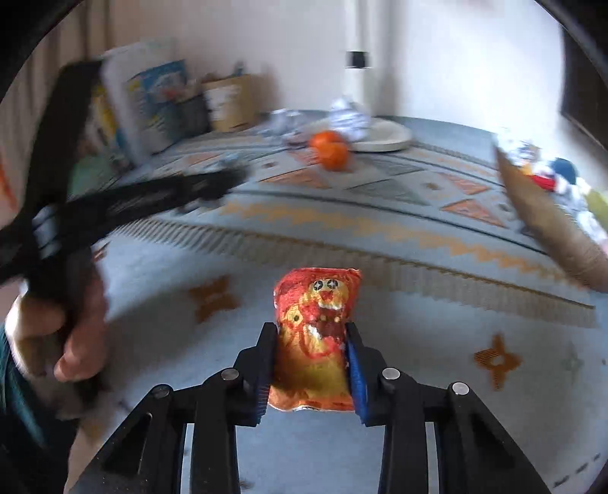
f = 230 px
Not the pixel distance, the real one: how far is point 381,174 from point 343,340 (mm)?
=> 204 mm.
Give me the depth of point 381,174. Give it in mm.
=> 237 mm.
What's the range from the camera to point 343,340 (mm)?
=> 102 mm.
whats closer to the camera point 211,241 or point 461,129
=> Point 211,241.
